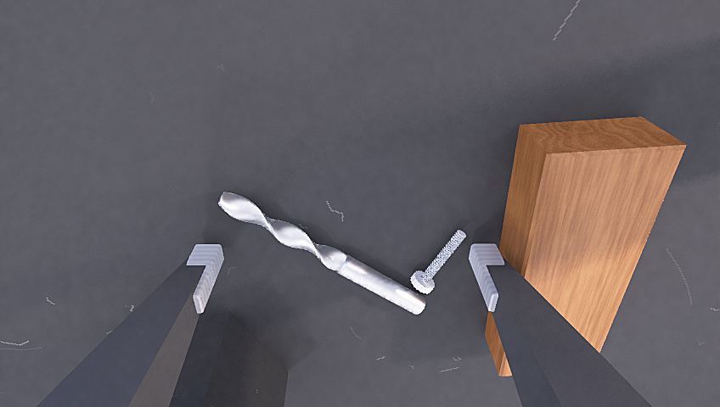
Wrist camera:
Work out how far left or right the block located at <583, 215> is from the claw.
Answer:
Roughly 7.4 cm to the right.
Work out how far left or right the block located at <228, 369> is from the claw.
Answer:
Roughly 4.7 cm to the left.
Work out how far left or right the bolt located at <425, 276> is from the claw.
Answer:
Roughly 3.1 cm to the right.
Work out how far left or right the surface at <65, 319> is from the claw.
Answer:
Roughly 12.2 cm to the left.
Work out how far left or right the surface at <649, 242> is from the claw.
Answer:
Roughly 12.1 cm to the right.
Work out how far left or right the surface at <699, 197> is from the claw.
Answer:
Roughly 13.1 cm to the right.
